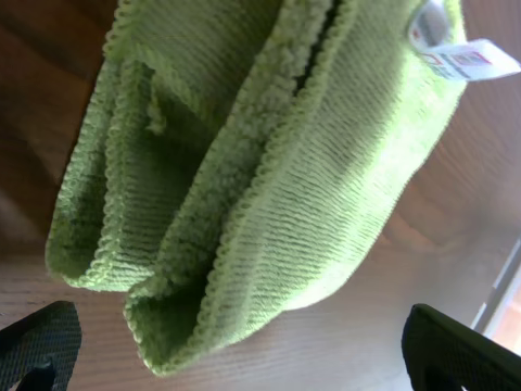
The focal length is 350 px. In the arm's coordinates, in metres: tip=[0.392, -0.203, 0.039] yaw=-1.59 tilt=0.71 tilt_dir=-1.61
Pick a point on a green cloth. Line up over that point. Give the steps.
Green cloth: at (239, 174)
Spot straight below the gripper: (234, 321)
Gap right in the image ~ 0.003 m
Gap up in the image ~ 0.041 m
Image right, in the arm's axes = (cos(yaw), sin(yaw)) = (cos(-1.59), sin(-1.59)) = (-0.019, -1.000)
Image up, in the arm's axes = (-sin(yaw), cos(yaw)) = (1.000, -0.019)
Move = gap right * image right + gap up * image up = 0.003 * (-0.019, -1.000) + 0.041 * (1.000, -0.019) = (0.041, -0.004) m
New position = tip + move = (0.392, -0.203) + (0.041, -0.004) = (0.433, -0.207) m
Length of the move = sqrt(0.041**2 + (-0.004)**2) = 0.041 m
Lined up before moving (within 0.02 m)? 0.041 >= 0.02, so no
